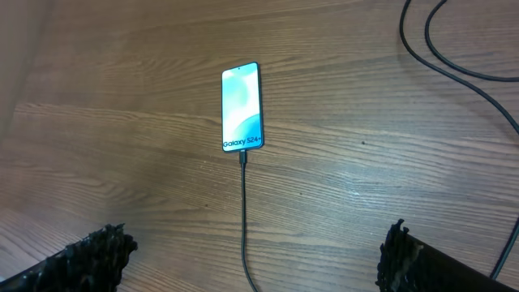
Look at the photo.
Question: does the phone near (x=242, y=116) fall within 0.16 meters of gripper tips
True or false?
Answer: False

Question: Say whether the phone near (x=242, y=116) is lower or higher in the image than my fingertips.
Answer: Higher

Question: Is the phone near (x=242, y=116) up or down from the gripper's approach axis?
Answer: Down

